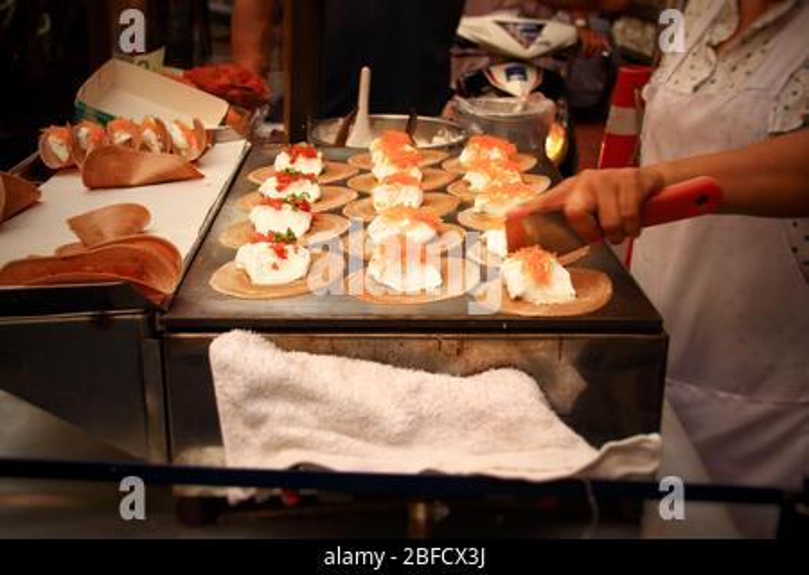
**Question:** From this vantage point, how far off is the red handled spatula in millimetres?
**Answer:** Depth: 1118 millimetres.

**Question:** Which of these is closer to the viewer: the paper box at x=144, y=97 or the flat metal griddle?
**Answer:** Pretty sure it's the flat metal griddle.

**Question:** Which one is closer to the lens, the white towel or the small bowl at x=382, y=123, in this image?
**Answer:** Pretty sure it's the white towel.

